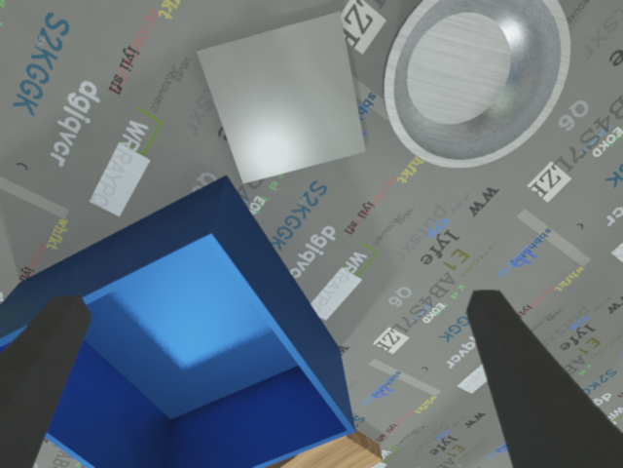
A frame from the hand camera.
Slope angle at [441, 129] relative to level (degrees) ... 37°
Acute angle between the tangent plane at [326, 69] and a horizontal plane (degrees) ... 0°
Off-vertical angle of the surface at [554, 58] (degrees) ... 6°
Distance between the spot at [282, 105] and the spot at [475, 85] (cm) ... 10.9 centimetres
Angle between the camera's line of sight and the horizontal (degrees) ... 60°
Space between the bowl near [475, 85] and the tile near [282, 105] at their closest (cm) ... 1.9 centimetres
